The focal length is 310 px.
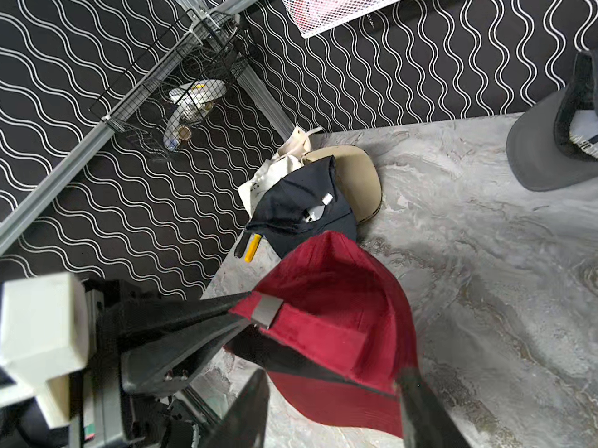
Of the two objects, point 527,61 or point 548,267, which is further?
point 527,61

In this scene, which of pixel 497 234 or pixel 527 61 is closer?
pixel 497 234

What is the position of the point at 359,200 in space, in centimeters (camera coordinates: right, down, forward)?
(13.7, -4.9, 66.1)

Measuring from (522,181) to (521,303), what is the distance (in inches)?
7.84

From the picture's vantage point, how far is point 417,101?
0.684 m

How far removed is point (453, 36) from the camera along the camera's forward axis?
53.1 centimetres

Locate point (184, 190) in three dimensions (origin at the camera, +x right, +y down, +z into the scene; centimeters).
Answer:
(-29.9, -8.4, 85.9)

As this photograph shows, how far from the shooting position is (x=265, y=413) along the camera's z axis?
9.7cm

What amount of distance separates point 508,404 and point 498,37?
54.0 cm

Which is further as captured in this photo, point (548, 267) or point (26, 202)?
point (26, 202)

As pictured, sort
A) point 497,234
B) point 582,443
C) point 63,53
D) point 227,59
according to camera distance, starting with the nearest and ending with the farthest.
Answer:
1. point 582,443
2. point 497,234
3. point 63,53
4. point 227,59

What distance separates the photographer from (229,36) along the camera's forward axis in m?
0.782

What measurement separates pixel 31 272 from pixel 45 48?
1.350ft

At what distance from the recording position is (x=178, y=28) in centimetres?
80.2

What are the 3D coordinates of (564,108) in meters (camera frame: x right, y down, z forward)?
(0.429, -0.174, 0.434)

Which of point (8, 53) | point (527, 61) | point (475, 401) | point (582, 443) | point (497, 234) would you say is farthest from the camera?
point (8, 53)

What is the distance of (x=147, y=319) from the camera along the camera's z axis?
204 mm

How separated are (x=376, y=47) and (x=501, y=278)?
1.677 ft

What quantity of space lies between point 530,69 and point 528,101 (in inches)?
2.53

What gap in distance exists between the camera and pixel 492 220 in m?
0.465

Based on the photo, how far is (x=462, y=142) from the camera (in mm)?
588

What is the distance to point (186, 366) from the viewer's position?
0.217m
